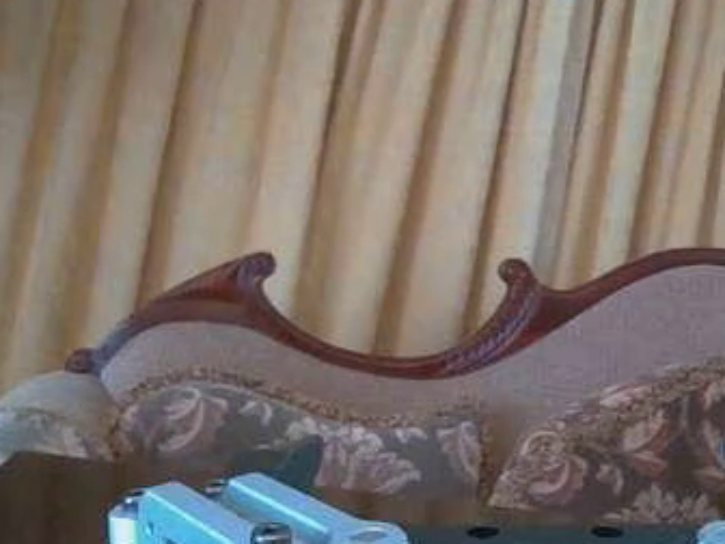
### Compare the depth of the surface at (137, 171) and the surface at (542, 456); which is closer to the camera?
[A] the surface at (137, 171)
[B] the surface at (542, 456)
B

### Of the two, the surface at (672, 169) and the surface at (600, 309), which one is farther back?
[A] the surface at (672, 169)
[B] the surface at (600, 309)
A

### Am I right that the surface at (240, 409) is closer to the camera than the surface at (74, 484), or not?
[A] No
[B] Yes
A

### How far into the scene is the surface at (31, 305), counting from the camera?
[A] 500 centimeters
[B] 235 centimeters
B

